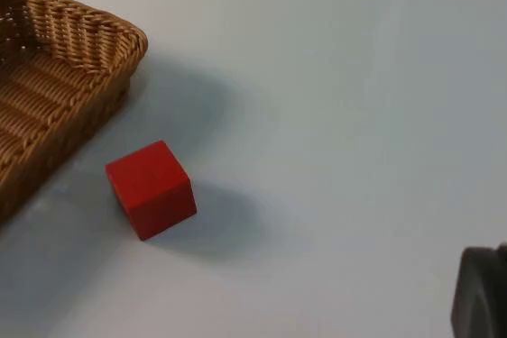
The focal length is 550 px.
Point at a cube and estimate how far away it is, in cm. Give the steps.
Pixel: (151, 189)
Endpoints: (134, 151), (171, 226)
Size in the image = √((171 - 134)² + (226 - 151)²) = 84 px
Real size ≈ 6.8 cm
Depth = focal length × real size / size in the image = 550 × 6.8 / 84 = 44.5 cm
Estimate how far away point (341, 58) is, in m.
0.584
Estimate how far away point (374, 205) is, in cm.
46.2
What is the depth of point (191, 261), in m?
0.431
